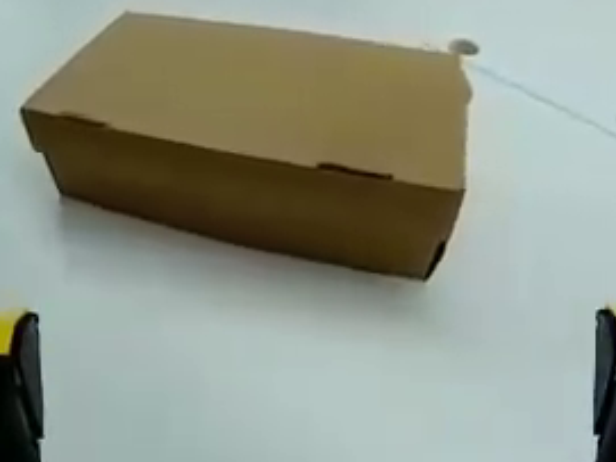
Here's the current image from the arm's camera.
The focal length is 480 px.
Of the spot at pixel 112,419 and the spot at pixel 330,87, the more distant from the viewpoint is the spot at pixel 330,87.
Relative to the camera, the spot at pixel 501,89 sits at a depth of 47.0 cm.
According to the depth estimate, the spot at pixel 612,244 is 33.3 cm from the camera.
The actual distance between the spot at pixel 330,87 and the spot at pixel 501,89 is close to 25.9 cm.
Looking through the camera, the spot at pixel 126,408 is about 25.5 cm away.
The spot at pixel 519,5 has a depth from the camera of 62.4 cm.
